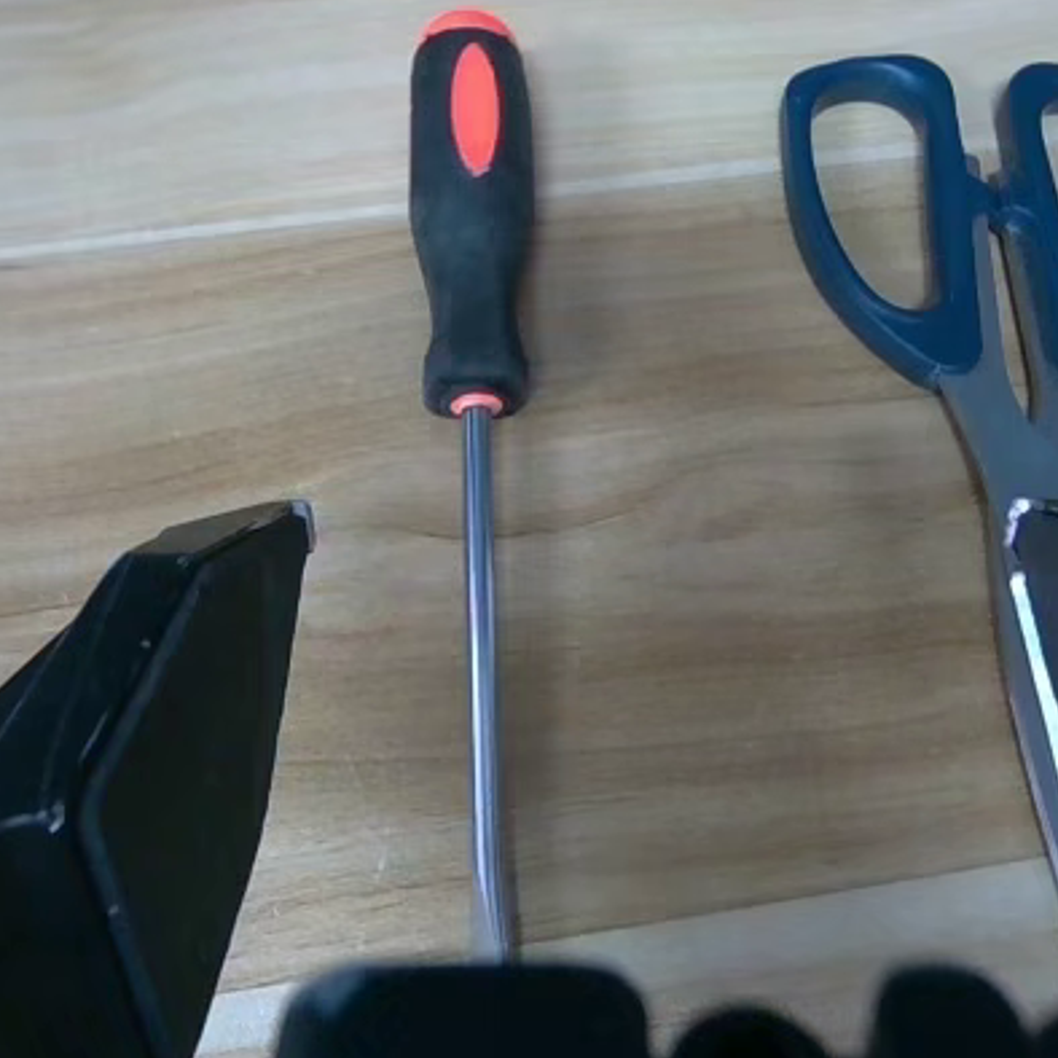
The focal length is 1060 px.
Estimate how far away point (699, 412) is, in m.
0.187
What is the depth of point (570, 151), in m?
0.213
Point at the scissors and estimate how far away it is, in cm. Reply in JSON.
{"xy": [1029, 452], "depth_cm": 18.0}
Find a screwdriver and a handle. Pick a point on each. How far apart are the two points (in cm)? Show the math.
Screwdriver: at (468, 191), depth ≈ 18.4 cm
Handle: at (930, 345), depth ≈ 18.5 cm
Gap across the image ≈ 8.5 cm
Depth gap = 18.5 − 18.4 = 0.1 cm
Distance = √(gap across the image² + depth gap²) = √(8.5² + 0.1²) = 8.5 cm
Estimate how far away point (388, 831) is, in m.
0.154
